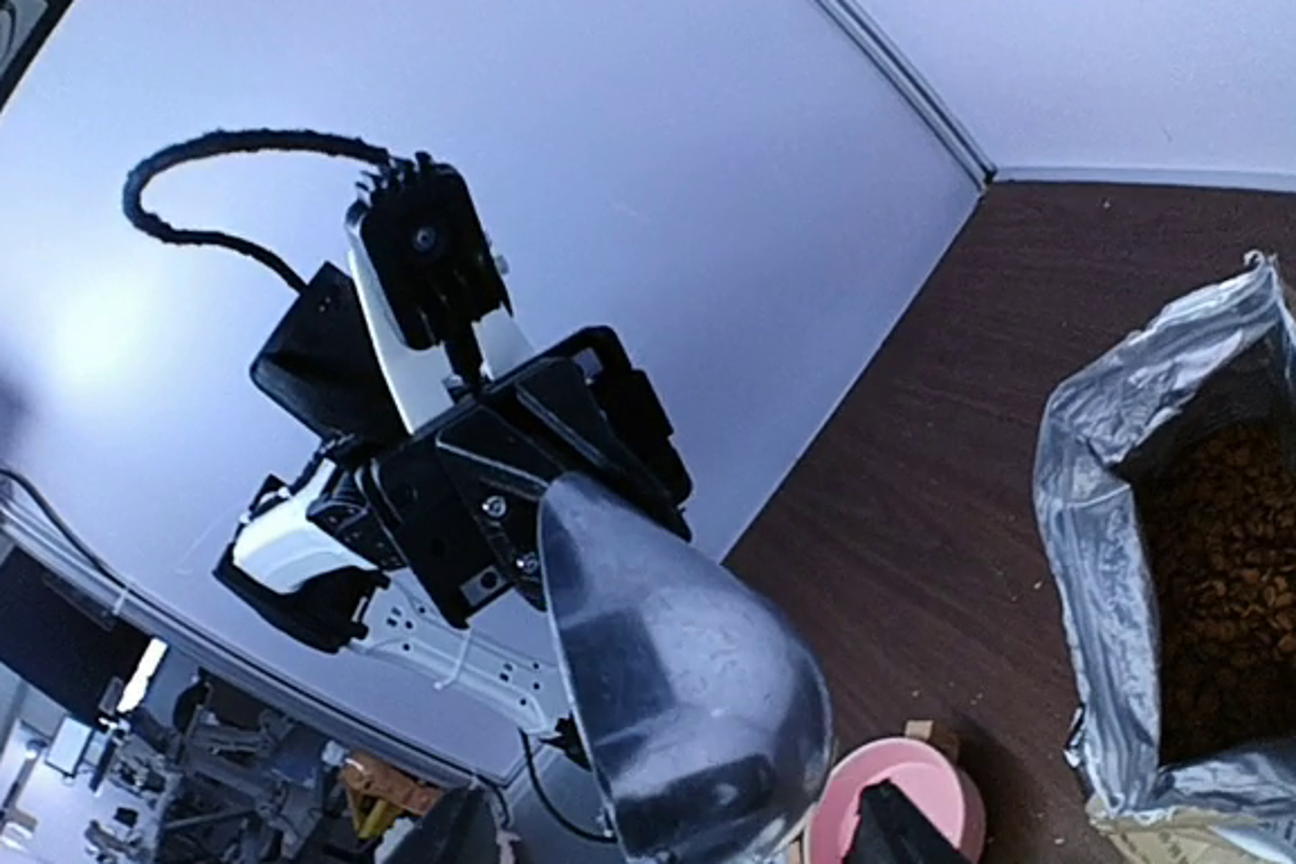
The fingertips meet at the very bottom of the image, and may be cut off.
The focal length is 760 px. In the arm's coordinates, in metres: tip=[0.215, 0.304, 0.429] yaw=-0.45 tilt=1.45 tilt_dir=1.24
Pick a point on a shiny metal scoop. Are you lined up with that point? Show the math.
Shiny metal scoop: at (695, 685)
Going straight down, the gripper lands at: (674, 826)
Offset right in the picture: about 0.008 m
Offset up in the picture: about 0.017 m
Picture right, in the arm's axes = (cos(yaw), sin(yaw)) = (cos(-0.45), sin(-0.45)) = (0.900, -0.435)
Picture up, in the arm's axes = (-sin(yaw), cos(yaw)) = (0.435, 0.900)
Move = offset right * picture right + offset up * picture up = 0.008 * (0.900, -0.435) + 0.017 * (0.435, 0.900) = (0.015, 0.012) m
Goal = tip + move = (0.215, 0.304) + (0.015, 0.012) = (0.230, 0.316) m
Distance to move = sqrt(0.015^2 + 0.012^2) = 0.019 m
Lined up (within 0.02 m)? 0.019 < 0.02, so yes
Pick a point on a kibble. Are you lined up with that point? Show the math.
Kibble: at (1258, 555)
Going straight down, the gripper lands at: (674, 826)
Offset right in the picture: about 0.104 m
Offset up in the picture: about 0.115 m
Picture right, in the arm's axes = (cos(yaw), sin(yaw)) = (cos(-0.45), sin(-0.45)) = (0.900, -0.435)
Picture up, in the arm's axes = (-sin(yaw), cos(yaw)) = (0.435, 0.900)
Move = offset right * picture right + offset up * picture up = 0.104 * (0.900, -0.435) + 0.115 * (0.435, 0.900) = (0.144, 0.058) m
Goal = tip + move = (0.215, 0.304) + (0.144, 0.058) = (0.359, 0.362) m
Distance to move = sqrt(0.144^2 + 0.058^2) = 0.155 m
Lined up (within 0.02 m)? 0.155 >= 0.02, so no
